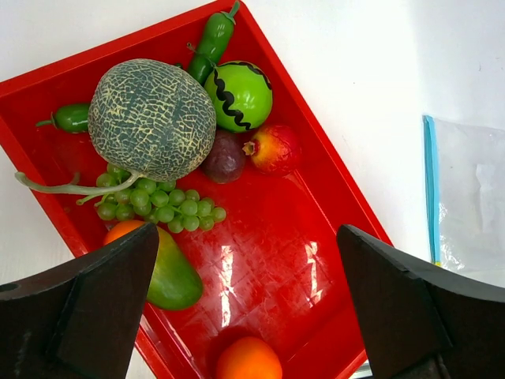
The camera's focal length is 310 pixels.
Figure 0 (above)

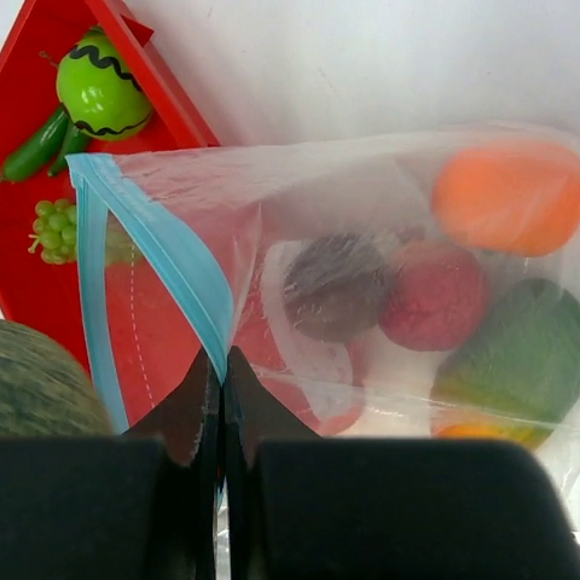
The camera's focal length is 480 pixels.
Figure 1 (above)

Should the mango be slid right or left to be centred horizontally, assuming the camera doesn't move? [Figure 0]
right
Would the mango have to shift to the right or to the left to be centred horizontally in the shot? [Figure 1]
left
